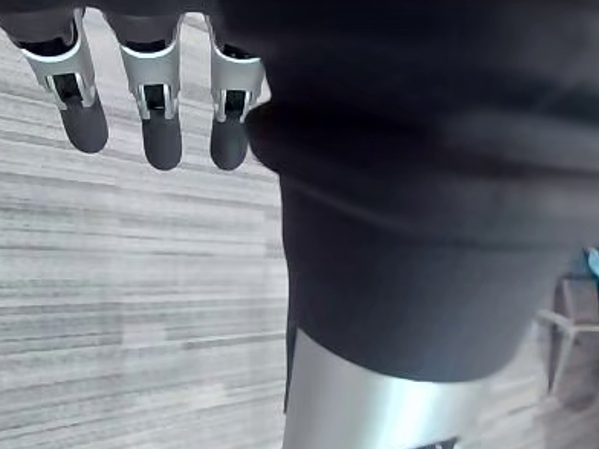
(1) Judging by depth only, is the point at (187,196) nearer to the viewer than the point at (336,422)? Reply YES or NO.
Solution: NO
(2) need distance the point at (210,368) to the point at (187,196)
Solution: ~27.6 centimetres
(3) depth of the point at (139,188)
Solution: ~66.7 centimetres
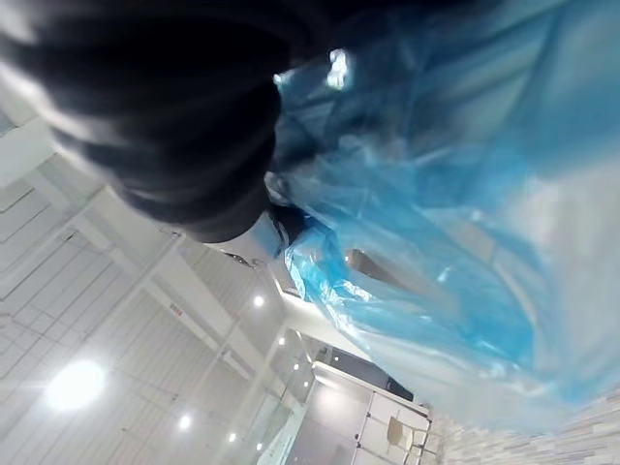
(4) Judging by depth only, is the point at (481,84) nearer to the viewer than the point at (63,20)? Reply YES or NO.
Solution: NO
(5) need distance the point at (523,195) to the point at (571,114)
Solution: ~1.9 centimetres
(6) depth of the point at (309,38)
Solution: ~4.8 centimetres
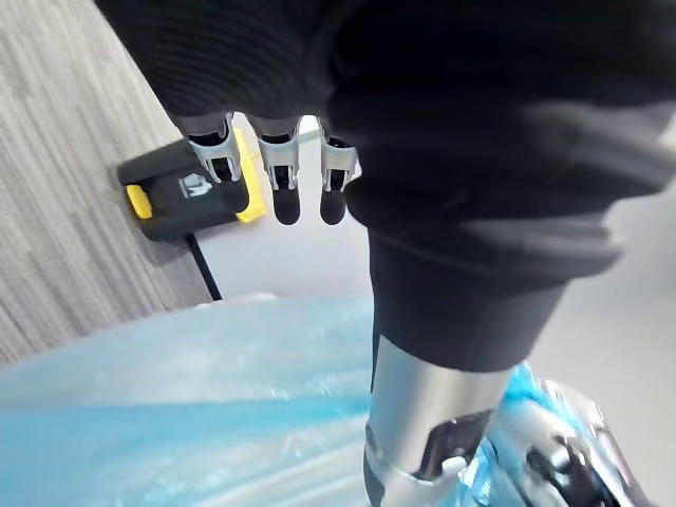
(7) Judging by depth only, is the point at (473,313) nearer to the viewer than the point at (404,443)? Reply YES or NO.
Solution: YES
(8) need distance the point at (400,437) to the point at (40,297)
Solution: ~94.1 centimetres
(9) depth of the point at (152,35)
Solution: ~6.2 centimetres
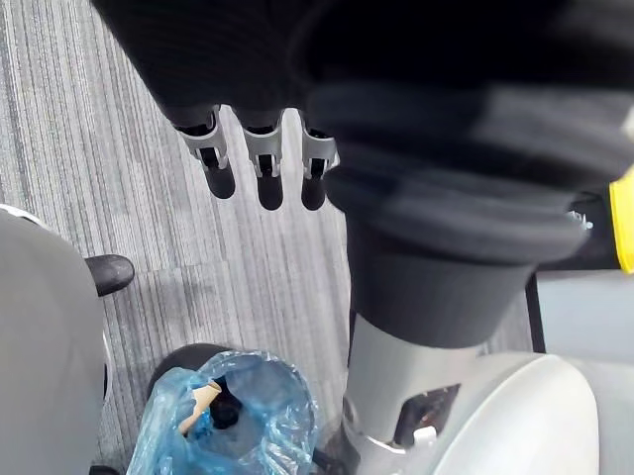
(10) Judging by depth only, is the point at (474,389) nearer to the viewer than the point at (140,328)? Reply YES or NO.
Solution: NO
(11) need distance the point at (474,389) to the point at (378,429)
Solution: ~72.4 centimetres
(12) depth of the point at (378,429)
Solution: ~7.6 centimetres
